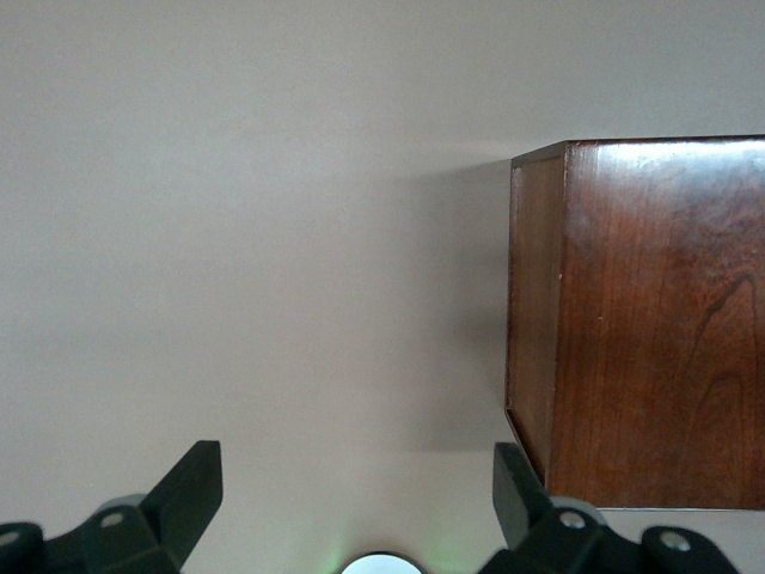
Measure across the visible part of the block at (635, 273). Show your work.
Physical size ≈ 33.9 cm
Opposite edges: (635, 140), (635, 506)
Apparent size = 506 − 140 = 366 px
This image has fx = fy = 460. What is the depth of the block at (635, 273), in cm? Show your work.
Depth = focal length × physical size ÷ apparent size = 460 × 33.9 ÷ 366 = 42.6 cm
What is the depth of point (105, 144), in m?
0.606
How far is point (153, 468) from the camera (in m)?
0.704
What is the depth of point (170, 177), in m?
0.612
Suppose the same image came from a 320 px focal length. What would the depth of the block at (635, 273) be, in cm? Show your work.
Depth = focal length × physical size ÷ apparent size = 320 × 33.9 ÷ 366 = 29.6 cm
